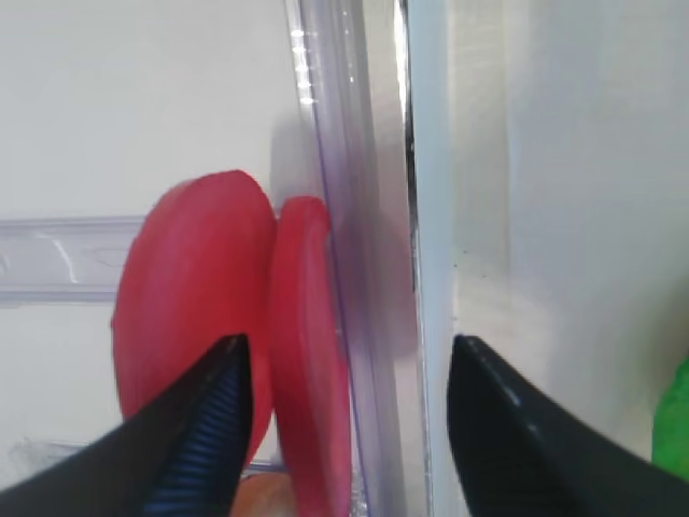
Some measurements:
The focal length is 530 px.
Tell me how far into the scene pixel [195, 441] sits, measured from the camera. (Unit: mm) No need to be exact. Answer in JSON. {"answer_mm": 80}
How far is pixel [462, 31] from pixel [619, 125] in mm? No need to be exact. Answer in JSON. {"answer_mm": 49}
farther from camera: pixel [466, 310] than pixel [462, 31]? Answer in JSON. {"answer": true}
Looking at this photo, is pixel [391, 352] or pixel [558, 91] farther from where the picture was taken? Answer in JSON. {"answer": "pixel [391, 352]"}
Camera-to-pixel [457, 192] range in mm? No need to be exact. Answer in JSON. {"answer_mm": 161}
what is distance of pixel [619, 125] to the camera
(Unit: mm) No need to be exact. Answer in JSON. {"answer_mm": 143}
